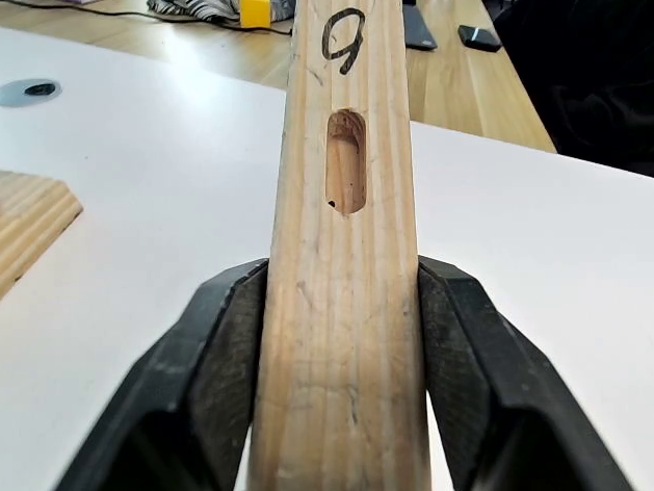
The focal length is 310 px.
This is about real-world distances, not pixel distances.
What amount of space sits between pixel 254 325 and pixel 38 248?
196 millimetres

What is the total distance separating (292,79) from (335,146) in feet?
0.093

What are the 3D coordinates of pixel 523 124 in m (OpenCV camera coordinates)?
(0.287, -0.177, 0.460)

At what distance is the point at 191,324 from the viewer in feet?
0.207

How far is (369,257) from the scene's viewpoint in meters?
0.090

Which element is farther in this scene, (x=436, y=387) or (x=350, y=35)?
(x=350, y=35)

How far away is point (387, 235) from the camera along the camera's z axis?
9.3cm

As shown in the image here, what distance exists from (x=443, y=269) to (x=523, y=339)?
0.093 ft

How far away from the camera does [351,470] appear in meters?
0.068

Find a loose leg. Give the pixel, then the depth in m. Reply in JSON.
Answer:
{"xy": [346, 122], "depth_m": 0.114}

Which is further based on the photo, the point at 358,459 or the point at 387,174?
the point at 387,174

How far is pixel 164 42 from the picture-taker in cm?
50.2

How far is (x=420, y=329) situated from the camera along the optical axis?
0.270 ft

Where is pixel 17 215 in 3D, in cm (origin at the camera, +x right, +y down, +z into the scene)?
(-17.8, -1.7, 18.6)

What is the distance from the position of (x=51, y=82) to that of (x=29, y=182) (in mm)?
219

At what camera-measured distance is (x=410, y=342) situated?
80 mm

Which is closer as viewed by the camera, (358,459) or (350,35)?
(358,459)

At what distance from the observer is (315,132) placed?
0.351 ft
